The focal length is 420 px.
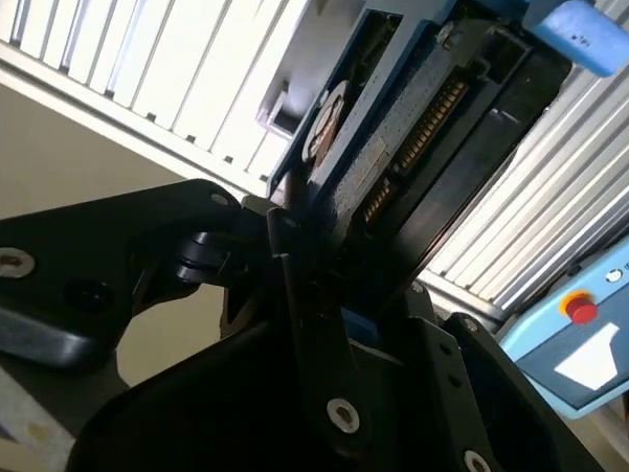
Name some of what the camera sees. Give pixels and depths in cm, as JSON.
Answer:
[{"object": "disk", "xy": [410, 110], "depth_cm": 11.0}]

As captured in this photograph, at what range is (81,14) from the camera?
344mm

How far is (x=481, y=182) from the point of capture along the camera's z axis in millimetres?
97

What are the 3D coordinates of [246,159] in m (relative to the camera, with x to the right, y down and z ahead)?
(-0.067, -0.076, 0.412)

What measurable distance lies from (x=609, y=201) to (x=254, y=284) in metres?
0.469

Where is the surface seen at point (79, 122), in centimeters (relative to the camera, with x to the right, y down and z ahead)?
(-22.5, -10.8, 39.2)

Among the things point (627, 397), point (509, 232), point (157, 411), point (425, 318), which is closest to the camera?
point (157, 411)

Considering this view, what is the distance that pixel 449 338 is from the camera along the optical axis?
0.333 ft

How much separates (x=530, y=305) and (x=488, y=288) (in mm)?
52

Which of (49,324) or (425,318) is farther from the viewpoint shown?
(425,318)

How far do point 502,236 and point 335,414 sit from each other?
0.447 metres

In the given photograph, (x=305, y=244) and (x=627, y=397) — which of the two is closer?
(x=305, y=244)

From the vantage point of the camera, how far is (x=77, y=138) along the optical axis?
400 mm

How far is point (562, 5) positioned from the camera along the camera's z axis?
0.258 feet

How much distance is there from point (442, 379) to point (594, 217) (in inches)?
18.20

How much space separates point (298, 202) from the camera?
0.494 ft

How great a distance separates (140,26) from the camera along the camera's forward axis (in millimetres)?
350

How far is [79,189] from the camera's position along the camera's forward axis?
0.427 m
